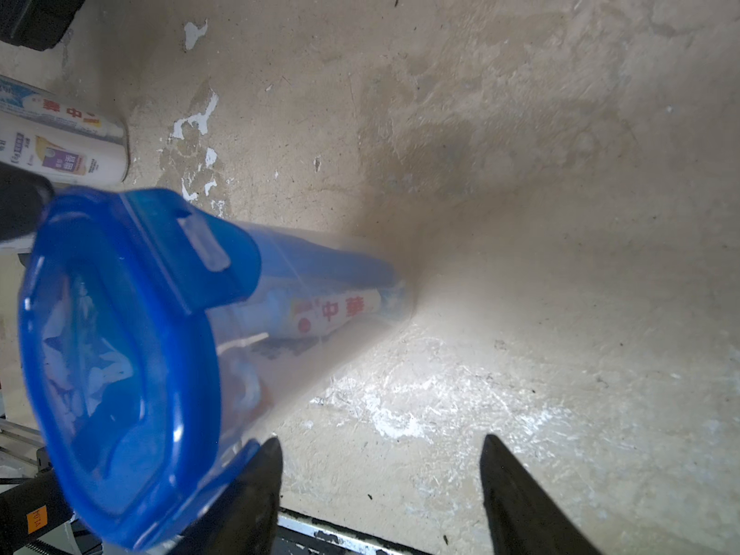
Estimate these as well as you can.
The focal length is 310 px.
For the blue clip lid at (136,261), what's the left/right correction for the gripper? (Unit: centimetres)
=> Roughly 5 cm to the left for the blue clip lid at (136,261).
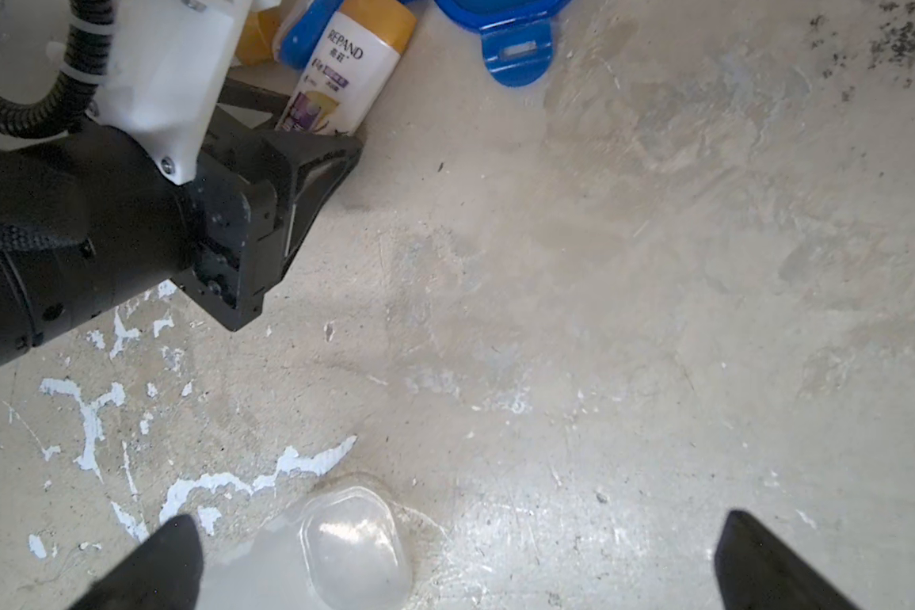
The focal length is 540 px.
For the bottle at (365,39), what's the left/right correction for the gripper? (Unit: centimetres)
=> Roughly 4 cm to the left for the bottle at (365,39).
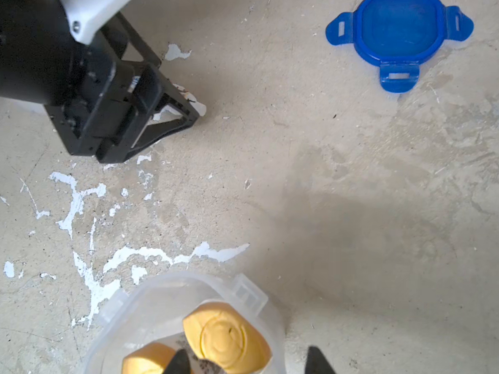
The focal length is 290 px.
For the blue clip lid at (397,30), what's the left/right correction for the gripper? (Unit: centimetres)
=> Roughly 14 cm to the right for the blue clip lid at (397,30).
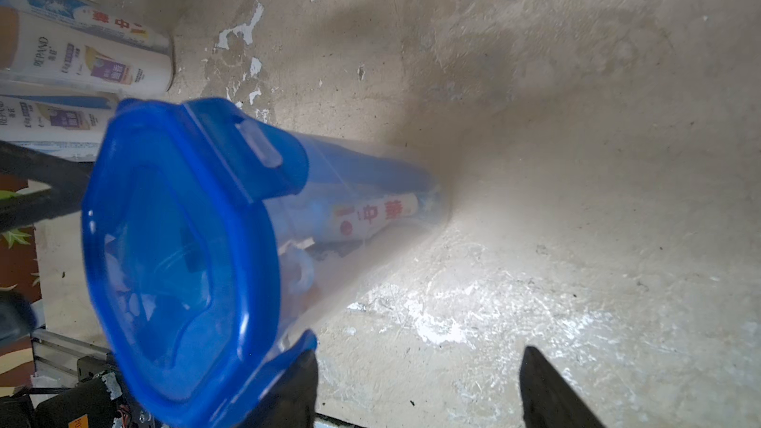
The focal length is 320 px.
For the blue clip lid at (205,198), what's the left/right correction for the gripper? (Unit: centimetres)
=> Roughly 5 cm to the left for the blue clip lid at (205,198).
